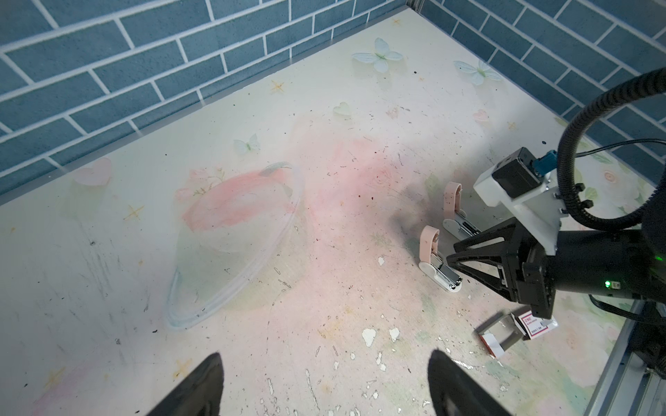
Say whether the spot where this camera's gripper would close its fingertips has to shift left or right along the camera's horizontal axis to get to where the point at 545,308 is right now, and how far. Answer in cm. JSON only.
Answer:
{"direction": "right", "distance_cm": 21.6}

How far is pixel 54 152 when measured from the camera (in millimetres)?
355

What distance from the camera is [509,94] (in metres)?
0.528

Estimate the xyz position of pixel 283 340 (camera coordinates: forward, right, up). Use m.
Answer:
(0.298, -0.053, -0.136)

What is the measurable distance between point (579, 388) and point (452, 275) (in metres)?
0.216

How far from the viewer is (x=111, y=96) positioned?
0.354 metres

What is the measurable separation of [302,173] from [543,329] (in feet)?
1.355

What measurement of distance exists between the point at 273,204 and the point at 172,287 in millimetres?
171

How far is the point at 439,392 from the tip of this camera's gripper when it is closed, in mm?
43

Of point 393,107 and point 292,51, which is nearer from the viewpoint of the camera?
point 393,107

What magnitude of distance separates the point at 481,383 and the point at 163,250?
18.04 inches

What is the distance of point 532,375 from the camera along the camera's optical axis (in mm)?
315

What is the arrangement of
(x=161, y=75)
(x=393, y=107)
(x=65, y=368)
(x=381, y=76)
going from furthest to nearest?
(x=381, y=76) → (x=393, y=107) → (x=161, y=75) → (x=65, y=368)

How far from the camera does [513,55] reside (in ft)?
1.837

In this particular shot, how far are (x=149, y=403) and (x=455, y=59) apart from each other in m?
0.806

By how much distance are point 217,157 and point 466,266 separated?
401 mm

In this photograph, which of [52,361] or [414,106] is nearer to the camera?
[52,361]

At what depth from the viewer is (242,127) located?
0.415 metres

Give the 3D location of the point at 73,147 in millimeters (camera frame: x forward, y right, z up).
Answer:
(366, -393, 117)

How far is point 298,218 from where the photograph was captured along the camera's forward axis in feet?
1.187

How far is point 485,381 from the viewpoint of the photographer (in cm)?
30.5

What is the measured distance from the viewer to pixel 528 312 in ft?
1.097

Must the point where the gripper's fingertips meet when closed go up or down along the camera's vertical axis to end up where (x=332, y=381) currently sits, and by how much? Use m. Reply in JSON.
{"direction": "down", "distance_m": 0.128}

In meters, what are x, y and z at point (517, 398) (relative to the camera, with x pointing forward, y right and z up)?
(0.303, 0.252, -0.208)

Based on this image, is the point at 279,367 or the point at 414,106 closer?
the point at 279,367

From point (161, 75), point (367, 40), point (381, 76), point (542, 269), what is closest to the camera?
point (542, 269)

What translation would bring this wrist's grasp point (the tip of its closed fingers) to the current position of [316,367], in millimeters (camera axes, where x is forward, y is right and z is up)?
(197, -9, -114)
